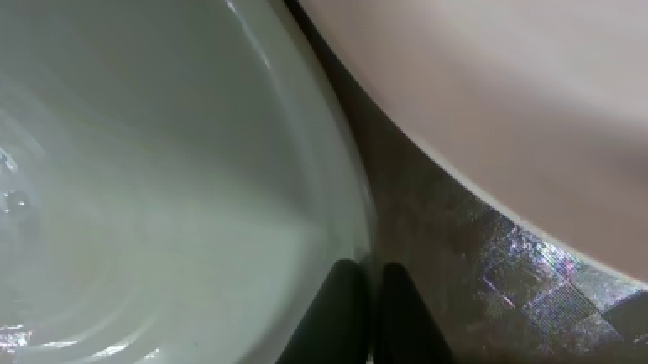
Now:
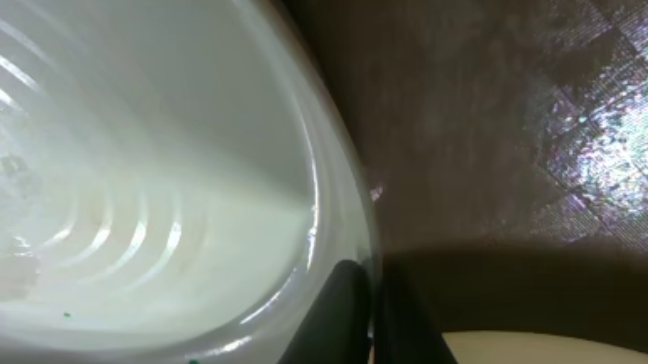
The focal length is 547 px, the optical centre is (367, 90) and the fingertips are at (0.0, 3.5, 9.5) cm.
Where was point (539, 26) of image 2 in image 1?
[436, 207]
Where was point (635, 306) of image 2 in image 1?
out of view
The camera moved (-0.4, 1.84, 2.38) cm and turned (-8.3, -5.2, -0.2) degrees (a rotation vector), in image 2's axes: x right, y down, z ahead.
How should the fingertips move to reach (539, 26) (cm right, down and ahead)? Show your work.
Match in image 1: (436, 207)
Lens distortion: small
With the camera's turn undone = (436, 207) rotated by (8.3, 5.2, 0.2) degrees = (485, 128)
Shift in y = 128 - 26 = 102 px
Pixels from centre = 128 - 90 = 38 px
Depth = (focal length · move down - pixels from centre · move ahead) / shift = (547 · 1.84 - 38 · 2.38) / 102 = (1006.48 - 90.44) / 102 = 916.04 / 102 = 9.0 cm
Right of the camera = (x - centre x) · depth / focal length = (539 - 367) · 9.0 / 547 = 2.8 cm
Down from the camera = (y - centre y) · depth / focal length = (26 - 90) · 9.0 / 547 = -1.1 cm
Offset = (right, down, depth) - fingertips = (2.8, -1.1, 9.0) - (0.0, 3.5, 9.5) = (2.8, -4.6, -0.5) cm
Between the fingers? no
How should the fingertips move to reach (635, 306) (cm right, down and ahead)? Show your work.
Match in image 1: out of view, so can't triangulate
Depth by eye ≈ 12.3 cm
Right of the camera = (x - centre x) · depth / focal length = (635 - 367) · 12.3 / 547 = 6.0 cm
Down from the camera = (y - centre y) · depth / focal length = (306 - 90) · 12.3 / 547 = 4.9 cm
Offset = (right, down, depth) - fingertips = (6.0, 4.9, 12.3) - (0.0, 3.5, 9.5) = (6.0, 1.4, 2.8) cm
Between the fingers? no
